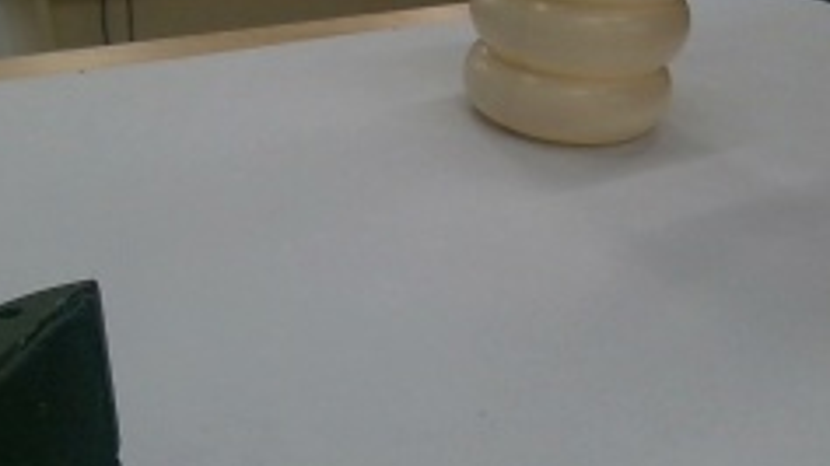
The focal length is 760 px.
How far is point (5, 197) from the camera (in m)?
0.28
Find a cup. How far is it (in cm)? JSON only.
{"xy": [583, 19], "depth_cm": 32.4}
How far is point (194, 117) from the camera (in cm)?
35.9
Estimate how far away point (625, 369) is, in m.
0.23
